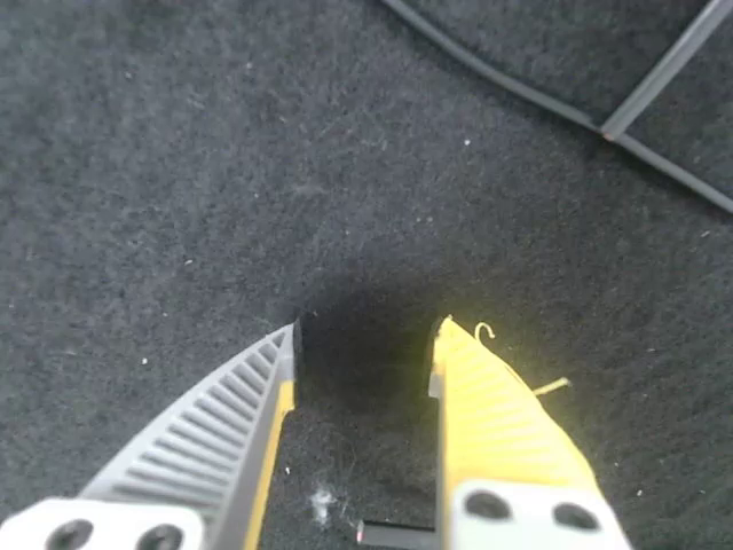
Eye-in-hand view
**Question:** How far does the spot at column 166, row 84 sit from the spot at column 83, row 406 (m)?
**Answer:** It's about 0.078 meters.

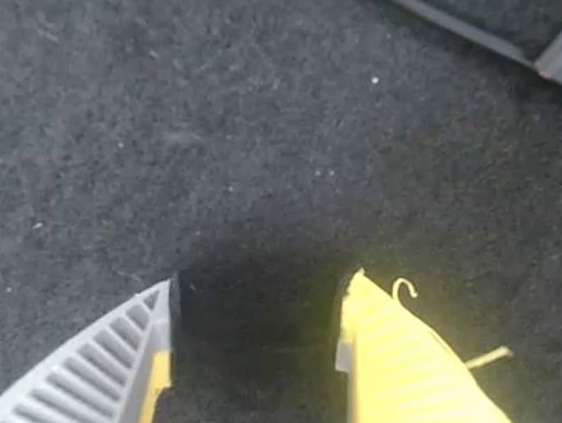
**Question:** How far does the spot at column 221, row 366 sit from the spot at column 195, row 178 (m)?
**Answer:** It's about 0.039 meters.

